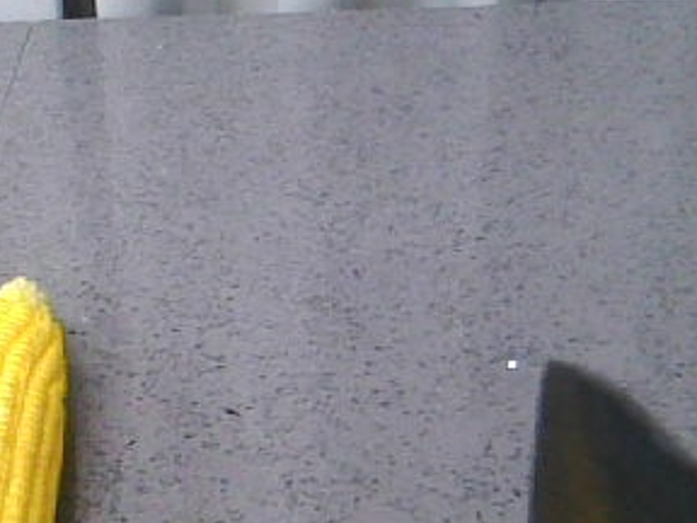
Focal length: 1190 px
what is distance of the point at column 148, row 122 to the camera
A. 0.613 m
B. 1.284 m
A.
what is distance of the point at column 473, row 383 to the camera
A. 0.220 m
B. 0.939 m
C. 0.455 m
C.
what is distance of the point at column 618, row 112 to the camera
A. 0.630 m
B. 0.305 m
A.
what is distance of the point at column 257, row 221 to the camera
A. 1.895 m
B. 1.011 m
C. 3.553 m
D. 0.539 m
D.
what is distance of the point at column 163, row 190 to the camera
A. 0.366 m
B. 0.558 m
B.
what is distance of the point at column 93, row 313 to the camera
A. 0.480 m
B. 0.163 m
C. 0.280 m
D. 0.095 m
A.
